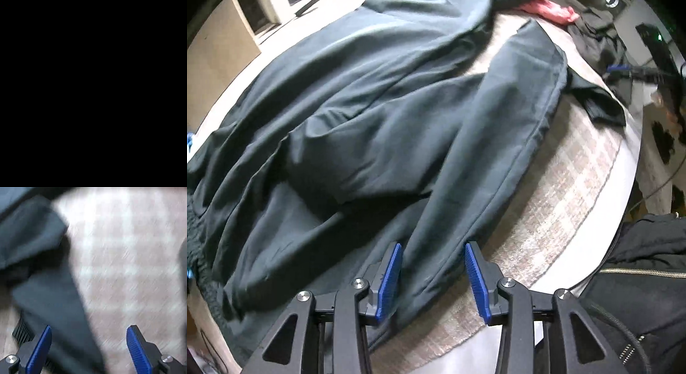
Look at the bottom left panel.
depth of pixel (26, 245) (meters): 0.175
pixel (179, 196) depth beyond pixel (174, 344) (meters): 0.048
depth at pixel (89, 300) (meters): 0.152
